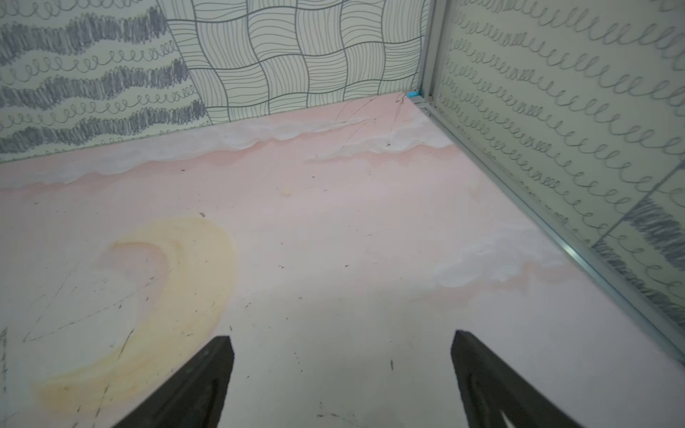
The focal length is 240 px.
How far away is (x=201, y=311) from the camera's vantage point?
0.603ft

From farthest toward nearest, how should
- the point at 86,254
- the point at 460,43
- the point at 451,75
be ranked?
the point at 451,75 > the point at 460,43 > the point at 86,254

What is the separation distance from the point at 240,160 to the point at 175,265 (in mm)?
146

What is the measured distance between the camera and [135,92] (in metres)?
0.359

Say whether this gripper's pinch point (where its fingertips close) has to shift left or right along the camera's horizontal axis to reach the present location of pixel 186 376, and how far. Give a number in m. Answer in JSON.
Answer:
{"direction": "left", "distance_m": 0.046}

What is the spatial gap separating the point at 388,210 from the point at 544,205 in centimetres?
20.9

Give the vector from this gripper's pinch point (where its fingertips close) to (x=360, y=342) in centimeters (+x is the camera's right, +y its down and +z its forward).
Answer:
(1.4, 3.4, 6.9)

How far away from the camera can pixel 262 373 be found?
0.509ft

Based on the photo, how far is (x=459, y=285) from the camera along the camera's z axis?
18.6 cm

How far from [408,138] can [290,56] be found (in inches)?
8.84

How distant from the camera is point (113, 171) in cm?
31.3

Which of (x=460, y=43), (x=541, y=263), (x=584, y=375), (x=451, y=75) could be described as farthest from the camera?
(x=451, y=75)

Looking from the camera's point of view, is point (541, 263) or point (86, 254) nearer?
point (541, 263)

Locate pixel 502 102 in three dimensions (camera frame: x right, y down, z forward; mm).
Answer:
(219, -133, 321)

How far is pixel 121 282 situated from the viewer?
203mm

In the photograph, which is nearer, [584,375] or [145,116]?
[584,375]

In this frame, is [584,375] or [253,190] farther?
[253,190]

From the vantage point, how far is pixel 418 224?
0.745 ft

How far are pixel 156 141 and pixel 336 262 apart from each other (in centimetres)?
33.6

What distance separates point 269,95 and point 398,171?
264 millimetres

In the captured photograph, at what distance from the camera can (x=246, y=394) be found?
0.148 metres

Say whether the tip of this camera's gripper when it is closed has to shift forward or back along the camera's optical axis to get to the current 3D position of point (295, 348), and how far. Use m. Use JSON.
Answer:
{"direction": "forward", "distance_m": 0.068}

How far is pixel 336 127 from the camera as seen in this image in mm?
352

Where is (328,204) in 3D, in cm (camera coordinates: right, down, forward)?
(-1.1, -0.5, 25.1)

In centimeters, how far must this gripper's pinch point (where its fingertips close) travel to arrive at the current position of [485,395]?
5.0

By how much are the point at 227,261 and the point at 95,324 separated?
100 mm

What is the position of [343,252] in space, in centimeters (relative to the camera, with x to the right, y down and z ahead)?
(0.4, 3.6, 21.1)
